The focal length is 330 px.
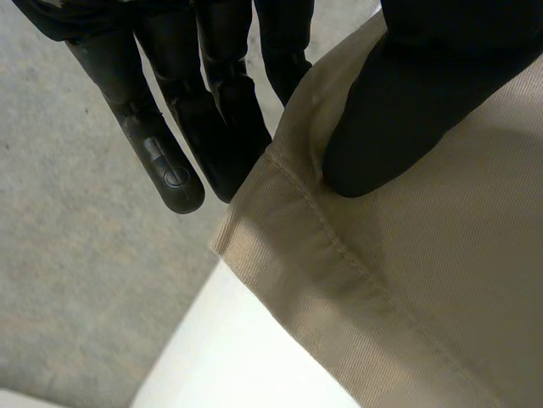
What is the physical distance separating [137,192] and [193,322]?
0.24 m

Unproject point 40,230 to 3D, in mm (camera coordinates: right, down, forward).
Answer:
(-364, 37, 518)

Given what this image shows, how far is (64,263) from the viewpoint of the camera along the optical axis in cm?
53.5

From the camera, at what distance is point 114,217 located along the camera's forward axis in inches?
21.83

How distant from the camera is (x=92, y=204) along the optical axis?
1.773 ft

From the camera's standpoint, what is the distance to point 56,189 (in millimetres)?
520

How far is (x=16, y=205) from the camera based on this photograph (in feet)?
1.65

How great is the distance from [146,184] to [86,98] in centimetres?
16.0

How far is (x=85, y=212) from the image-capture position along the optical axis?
0.54m

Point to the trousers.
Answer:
[423, 281]

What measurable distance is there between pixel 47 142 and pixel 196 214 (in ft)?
0.84

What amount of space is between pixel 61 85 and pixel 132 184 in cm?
18.1

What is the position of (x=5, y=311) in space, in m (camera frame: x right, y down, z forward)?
(-0.415, 0.163, 0.513)

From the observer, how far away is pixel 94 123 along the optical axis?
529 mm

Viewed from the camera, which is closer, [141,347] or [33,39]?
[33,39]

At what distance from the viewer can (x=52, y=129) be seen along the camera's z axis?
0.51 m
